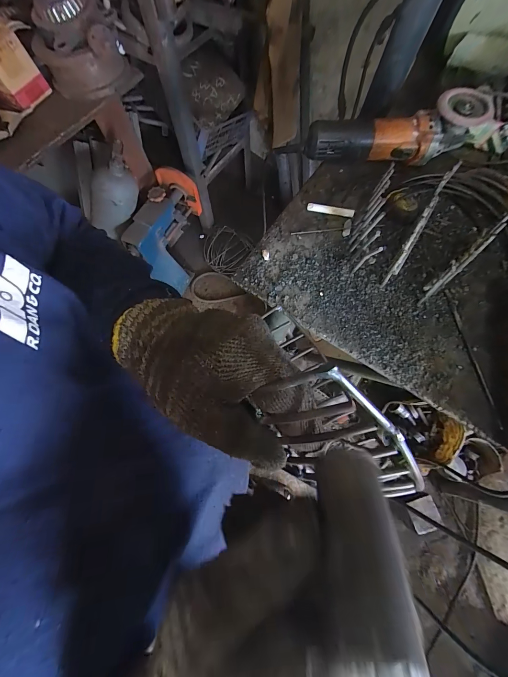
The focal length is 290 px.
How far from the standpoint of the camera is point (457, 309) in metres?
0.435

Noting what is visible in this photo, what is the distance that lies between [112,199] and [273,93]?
67.0 cm

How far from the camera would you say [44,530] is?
16.2 cm

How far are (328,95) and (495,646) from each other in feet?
6.228

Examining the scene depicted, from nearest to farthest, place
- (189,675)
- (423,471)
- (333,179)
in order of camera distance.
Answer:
1. (189,675)
2. (333,179)
3. (423,471)

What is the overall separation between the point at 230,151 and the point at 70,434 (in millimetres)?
1378

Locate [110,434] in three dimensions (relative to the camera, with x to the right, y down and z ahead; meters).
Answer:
(-0.109, 0.071, 0.223)

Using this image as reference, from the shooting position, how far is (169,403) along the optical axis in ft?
0.600

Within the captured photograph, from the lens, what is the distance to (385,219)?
0.482 meters

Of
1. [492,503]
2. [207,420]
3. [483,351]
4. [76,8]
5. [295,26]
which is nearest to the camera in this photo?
[207,420]

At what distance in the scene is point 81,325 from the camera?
0.685ft

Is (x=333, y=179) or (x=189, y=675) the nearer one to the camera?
(x=189, y=675)

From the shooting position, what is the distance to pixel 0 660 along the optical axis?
0.412 feet

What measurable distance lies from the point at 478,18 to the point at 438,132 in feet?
0.989

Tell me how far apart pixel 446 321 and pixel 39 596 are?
50.4 cm

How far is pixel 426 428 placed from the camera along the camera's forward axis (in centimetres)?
105.1

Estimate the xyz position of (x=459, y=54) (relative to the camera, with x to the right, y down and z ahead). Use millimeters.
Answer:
(412, -574, 545)

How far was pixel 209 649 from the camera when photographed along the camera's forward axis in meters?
0.118

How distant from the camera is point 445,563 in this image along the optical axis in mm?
1100

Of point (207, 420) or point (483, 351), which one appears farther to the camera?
point (483, 351)

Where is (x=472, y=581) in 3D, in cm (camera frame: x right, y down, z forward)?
(74.6, 82.5, 107.2)

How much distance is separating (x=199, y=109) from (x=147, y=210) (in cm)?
47.3
